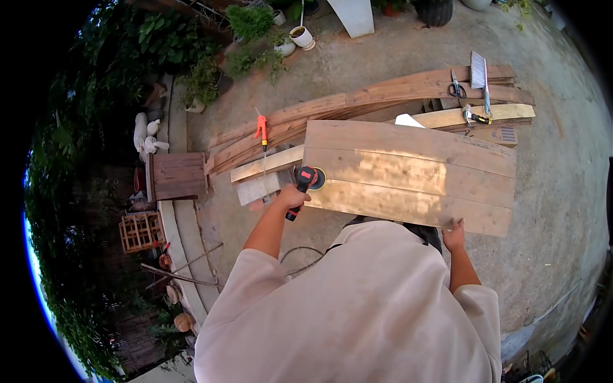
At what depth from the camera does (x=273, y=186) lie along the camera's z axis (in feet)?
3.725

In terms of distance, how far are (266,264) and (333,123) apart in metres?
0.594

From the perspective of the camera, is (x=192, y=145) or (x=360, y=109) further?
(x=192, y=145)

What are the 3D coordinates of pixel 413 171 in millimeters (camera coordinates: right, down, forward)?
(326, -108, 660)

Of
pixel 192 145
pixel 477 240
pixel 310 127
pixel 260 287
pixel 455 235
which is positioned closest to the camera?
pixel 260 287

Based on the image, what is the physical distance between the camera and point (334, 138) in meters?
0.755

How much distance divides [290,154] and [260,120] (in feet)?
0.815

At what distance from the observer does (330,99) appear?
2.667ft

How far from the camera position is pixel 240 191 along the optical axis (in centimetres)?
123.6

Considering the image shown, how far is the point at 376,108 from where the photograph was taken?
0.814 meters

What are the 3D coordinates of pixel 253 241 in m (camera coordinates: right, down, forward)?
(-0.175, 0.100, 0.462)

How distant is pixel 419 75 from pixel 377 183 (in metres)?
0.541

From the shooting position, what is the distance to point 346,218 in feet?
4.924

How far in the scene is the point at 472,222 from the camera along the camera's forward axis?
57.7 cm

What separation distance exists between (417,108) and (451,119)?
0.552 m

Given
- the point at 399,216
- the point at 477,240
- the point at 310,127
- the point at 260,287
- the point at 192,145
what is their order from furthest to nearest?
1. the point at 192,145
2. the point at 477,240
3. the point at 310,127
4. the point at 399,216
5. the point at 260,287

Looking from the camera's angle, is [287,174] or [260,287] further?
[287,174]

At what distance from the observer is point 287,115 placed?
34.70 inches

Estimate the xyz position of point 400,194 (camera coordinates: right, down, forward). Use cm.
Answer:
(28.1, -2.6, 68.5)

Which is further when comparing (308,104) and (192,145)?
(192,145)

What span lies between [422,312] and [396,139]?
61.1cm

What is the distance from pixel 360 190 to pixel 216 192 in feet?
6.285

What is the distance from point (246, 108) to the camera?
1.791 meters
